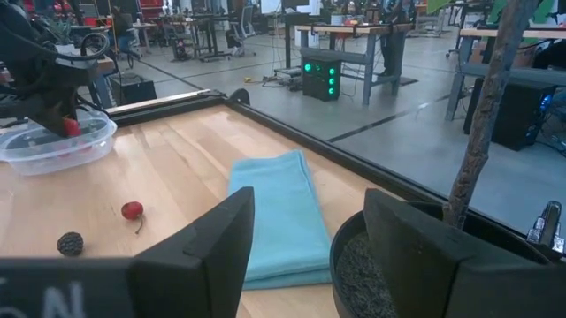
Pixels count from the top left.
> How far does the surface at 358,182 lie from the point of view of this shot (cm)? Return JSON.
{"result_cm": 42.8}
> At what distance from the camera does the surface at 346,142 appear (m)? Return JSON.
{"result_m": 2.535}
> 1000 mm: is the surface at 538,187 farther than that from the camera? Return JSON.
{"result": true}
